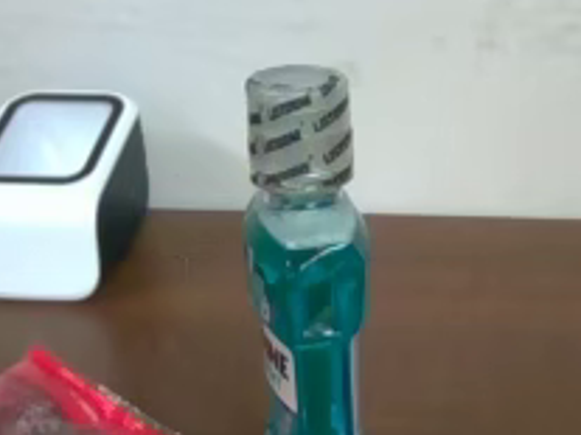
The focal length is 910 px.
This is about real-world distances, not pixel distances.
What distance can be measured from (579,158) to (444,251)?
0.113 metres

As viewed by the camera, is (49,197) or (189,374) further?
(49,197)

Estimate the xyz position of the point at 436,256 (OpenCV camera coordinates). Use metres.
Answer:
(0.093, 0.025, 0.570)

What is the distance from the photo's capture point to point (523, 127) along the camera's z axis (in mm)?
595

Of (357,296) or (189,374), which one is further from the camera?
(189,374)

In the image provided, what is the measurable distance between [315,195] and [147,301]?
0.275m

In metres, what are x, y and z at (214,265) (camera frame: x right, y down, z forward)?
(-0.045, 0.031, 0.577)

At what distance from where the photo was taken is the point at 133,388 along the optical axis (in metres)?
0.457

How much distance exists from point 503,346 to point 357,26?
23.5 cm

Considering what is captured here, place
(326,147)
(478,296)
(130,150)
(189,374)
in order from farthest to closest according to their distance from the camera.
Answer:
(130,150) > (478,296) > (189,374) > (326,147)

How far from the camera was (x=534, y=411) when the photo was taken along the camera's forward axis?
16.19 inches

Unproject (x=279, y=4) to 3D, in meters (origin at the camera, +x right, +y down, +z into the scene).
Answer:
(-0.005, -0.133, 0.597)

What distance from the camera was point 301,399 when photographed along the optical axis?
29.8cm

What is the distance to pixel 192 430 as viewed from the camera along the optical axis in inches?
16.52

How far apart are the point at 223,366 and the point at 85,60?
0.265m

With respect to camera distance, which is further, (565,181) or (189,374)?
(565,181)

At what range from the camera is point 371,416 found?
417mm

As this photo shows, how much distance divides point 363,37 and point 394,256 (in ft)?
0.464

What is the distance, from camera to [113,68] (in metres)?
0.638

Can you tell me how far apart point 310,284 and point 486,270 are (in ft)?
0.969

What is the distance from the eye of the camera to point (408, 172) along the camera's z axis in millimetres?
625

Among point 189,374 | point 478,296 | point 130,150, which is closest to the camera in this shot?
point 189,374

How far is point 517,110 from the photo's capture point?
23.28 inches
